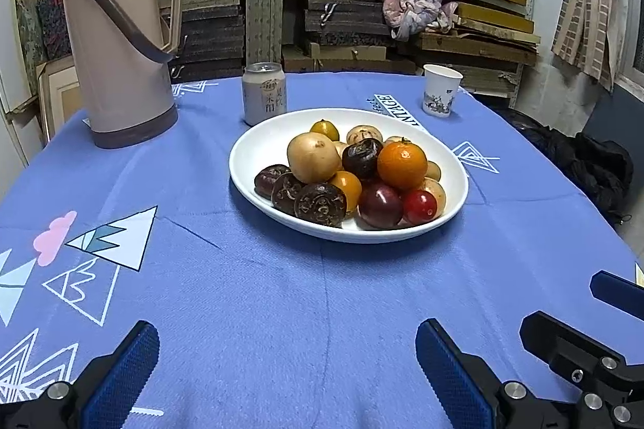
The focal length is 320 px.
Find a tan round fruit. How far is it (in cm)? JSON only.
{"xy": [313, 157], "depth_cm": 25.6}
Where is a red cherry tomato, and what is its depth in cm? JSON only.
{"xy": [419, 207], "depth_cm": 25.3}
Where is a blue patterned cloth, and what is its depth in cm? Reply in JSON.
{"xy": [266, 295], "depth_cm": 24.5}
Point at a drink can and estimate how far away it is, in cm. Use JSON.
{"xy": [264, 93], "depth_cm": 42.1}
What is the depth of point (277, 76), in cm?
41.3
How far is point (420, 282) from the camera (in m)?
0.249
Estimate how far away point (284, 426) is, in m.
0.171
